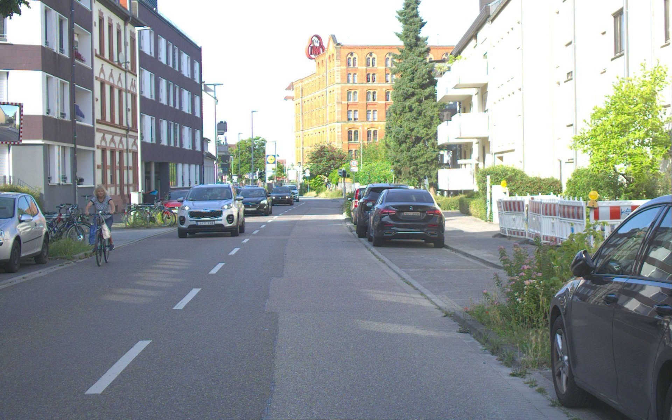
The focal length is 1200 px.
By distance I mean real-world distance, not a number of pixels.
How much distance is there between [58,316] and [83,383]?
5.08 meters

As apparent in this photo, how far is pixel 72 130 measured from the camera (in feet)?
172

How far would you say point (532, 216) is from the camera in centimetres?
2940

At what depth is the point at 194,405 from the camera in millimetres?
8294

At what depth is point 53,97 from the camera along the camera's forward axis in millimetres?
49377

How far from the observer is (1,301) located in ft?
53.6

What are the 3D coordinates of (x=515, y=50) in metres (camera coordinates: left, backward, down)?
(-8.15, -53.72, -6.91)

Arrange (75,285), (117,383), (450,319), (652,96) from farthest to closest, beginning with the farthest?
(652,96), (75,285), (450,319), (117,383)

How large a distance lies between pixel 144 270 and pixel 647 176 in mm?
11881

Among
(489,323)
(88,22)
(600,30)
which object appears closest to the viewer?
(489,323)

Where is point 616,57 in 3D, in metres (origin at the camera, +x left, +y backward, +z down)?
(-9.03, -38.29, -4.69)

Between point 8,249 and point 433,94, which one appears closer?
point 8,249

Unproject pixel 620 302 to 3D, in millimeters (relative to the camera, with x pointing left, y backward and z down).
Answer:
(-1624, -6788, 547)

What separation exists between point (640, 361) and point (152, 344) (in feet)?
20.7

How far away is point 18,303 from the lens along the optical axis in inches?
632

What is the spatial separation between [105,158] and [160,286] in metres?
43.1

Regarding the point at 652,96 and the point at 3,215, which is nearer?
the point at 3,215

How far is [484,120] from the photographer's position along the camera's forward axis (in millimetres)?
60990

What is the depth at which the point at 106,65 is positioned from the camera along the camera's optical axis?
200 feet

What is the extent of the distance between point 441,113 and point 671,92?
4988cm

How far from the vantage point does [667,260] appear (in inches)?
244

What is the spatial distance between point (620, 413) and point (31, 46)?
4458 centimetres

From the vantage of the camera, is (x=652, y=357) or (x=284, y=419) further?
(x=284, y=419)
